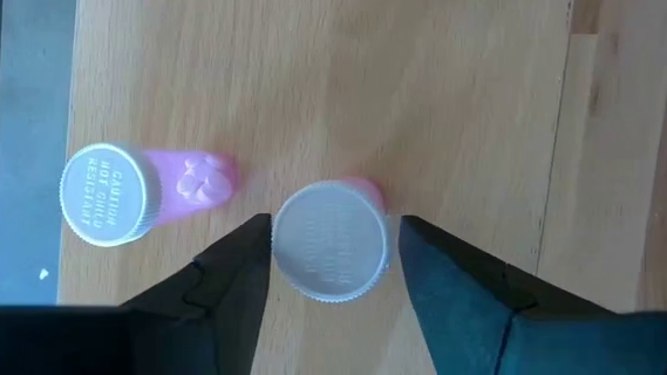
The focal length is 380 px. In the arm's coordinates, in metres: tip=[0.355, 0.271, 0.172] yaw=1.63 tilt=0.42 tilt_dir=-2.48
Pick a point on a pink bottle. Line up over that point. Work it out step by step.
Pink bottle: pixel (329, 241)
Going straight down, the gripper lands at: (343, 233)
Gap right in the picture ≈ -0.001 m
Gap up in the picture ≈ 0.001 m
Picture right, in the arm's axes = (cos(yaw), sin(yaw)) = (cos(1.63), sin(1.63)) = (-0.059, 0.998)
Picture up, in the arm's axes = (-sin(yaw), cos(yaw)) = (-0.998, -0.059)
Move = gap right × picture right + gap up × picture up = -0.001 × (-0.059, 0.998) + 0.001 × (-0.998, -0.059) = (-0.001, -0.001) m
Target = tip + move = (0.355, 0.271) + (-0.001, -0.001) = (0.354, 0.270) m
Length of the move = √((-0.001)² + (-0.001)²) = 0.001 m
Lined up before moving (within 0.02 m)? 0.001 < 0.02, so yes
